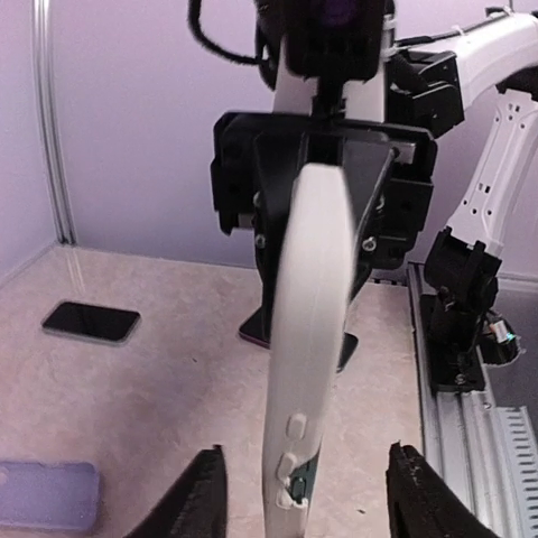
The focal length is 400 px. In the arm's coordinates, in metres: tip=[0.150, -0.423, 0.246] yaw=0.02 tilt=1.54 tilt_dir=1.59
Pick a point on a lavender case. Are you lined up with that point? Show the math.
Lavender case: at (37, 495)
Going straight down, the gripper lands at: (306, 465)
Offset right in the picture ≈ -0.244 m
Offset up in the picture ≈ 0.082 m, after correcting for the viewing angle (in raw pixels, the point is below the landing spot)
Picture right, in the arm's axes = (cos(yaw), sin(yaw)) = (cos(0.02), sin(0.02)) = (1.000, 0.020)
Picture up, in the arm's axes = (-sin(yaw), cos(yaw)) = (-0.020, 1.000)
Move = offset right × picture right + offset up × picture up = -0.244 × (1.000, 0.020) + 0.082 × (-0.020, 1.000) = (-0.246, 0.077) m
Goal = tip + move = (0.150, -0.423) + (-0.246, 0.077) = (-0.096, -0.346) m
Distance to move = √((-0.246)² + 0.077²) = 0.258 m
Lined up (within 0.02 m)? 0.258 ≥ 0.02, so no
